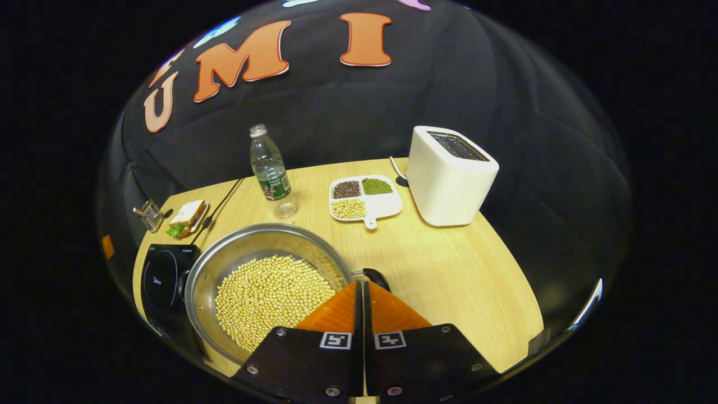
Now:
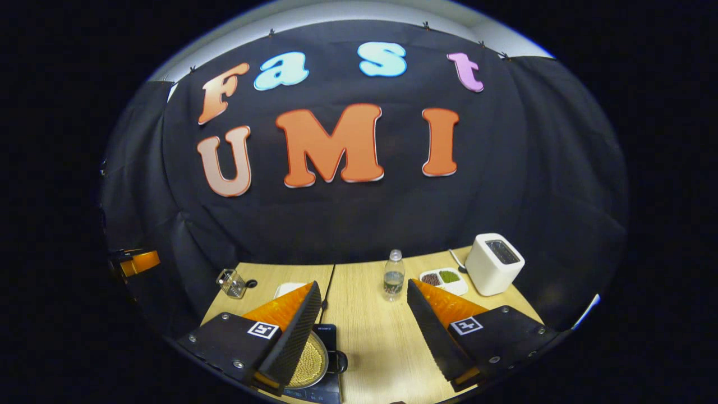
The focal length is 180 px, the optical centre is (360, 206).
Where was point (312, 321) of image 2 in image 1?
on the gripper
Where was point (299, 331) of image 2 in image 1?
on the gripper
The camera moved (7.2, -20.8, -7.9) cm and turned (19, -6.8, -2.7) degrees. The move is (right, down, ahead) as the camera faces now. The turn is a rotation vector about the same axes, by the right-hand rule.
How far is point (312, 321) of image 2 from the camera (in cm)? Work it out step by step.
In image 1: it moves with the camera, so can't triangulate
Depth ~ 9.7 cm
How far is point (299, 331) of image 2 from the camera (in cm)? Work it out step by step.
In image 1: it moves with the camera, so can't triangulate
Depth ~ 7.3 cm
